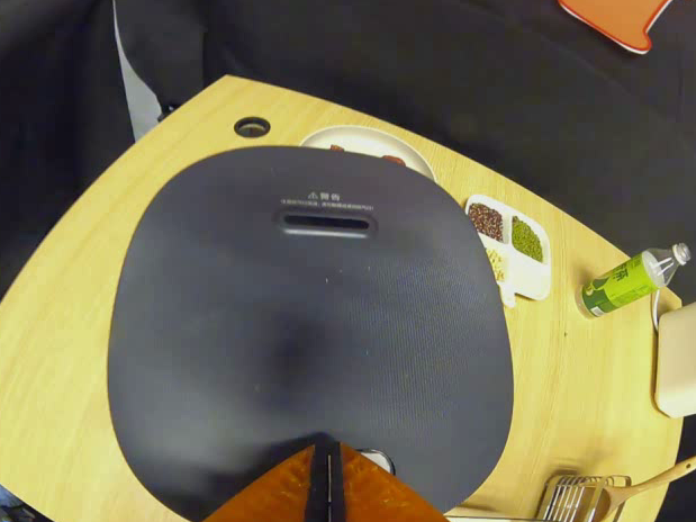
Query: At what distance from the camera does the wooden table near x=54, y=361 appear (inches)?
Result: around 11.1 in
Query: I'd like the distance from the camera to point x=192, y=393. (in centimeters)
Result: around 14.1 cm
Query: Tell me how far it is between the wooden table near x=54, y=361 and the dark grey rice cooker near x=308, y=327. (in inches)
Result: around 13.1 in
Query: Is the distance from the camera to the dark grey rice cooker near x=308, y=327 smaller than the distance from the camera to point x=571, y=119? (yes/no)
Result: yes
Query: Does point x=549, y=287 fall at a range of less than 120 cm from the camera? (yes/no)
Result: yes
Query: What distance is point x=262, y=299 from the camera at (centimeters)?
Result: around 17.0 cm
